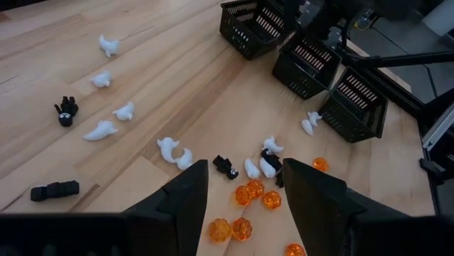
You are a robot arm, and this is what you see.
Prompt: In OpenGL-style texture coordinates with v = 0 at the bottom of the image, which has the greater v, the black spider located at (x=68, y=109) or the orange trinket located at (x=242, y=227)?
Response: The black spider.

Prompt: Which arrow key, left or right, moves a cursor on this image from the orange trinket toward the black spider?
Response: Left.

Prompt: If you traced a finger across the picture starting from its left side, would it hit the orange trinket after the black spider?
Response: Yes.

